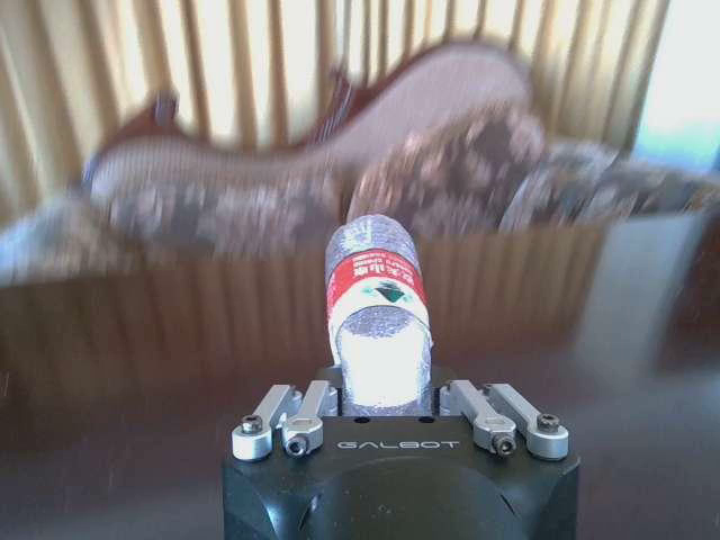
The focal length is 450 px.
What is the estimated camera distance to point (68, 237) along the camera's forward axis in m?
1.106

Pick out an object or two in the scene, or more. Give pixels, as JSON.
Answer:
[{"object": "bottle", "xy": [377, 297]}]

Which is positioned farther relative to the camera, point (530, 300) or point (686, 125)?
point (686, 125)

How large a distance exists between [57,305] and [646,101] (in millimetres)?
2504

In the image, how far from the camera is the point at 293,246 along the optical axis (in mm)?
1367

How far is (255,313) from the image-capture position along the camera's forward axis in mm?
366

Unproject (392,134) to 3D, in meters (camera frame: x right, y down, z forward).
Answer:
(0.108, -0.504, 1.580)

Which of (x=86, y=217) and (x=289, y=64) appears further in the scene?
(x=289, y=64)

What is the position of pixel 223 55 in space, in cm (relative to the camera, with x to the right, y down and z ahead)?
(-58.0, -92.4, 184.8)

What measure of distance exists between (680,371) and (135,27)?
6.859 ft

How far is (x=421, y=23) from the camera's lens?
2.077 metres

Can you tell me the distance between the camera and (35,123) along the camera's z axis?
1.791 m

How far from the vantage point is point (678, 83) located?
76.10 inches

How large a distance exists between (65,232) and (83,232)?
0.042 m

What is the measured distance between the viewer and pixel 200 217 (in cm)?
128.9

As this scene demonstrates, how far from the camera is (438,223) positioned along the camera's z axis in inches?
57.39

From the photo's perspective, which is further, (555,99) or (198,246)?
(555,99)

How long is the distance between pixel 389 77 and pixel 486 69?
1.174 feet
